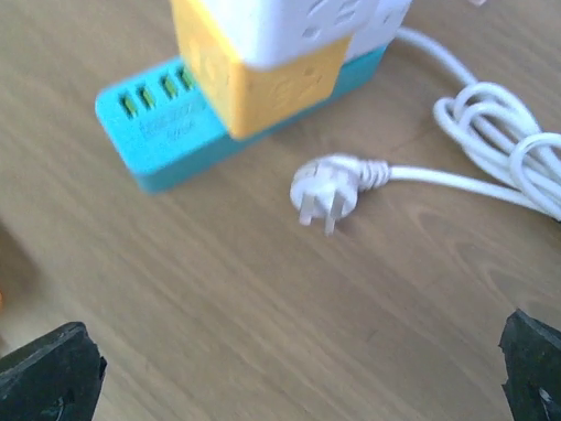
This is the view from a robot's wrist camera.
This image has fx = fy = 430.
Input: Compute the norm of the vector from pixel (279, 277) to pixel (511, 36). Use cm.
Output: 23.4 cm
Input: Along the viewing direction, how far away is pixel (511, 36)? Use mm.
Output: 289 mm
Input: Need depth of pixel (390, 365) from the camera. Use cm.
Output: 22.2 cm
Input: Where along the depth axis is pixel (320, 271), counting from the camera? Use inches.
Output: 9.1 in
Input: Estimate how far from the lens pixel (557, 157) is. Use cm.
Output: 23.5 cm
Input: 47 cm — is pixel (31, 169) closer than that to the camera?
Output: yes
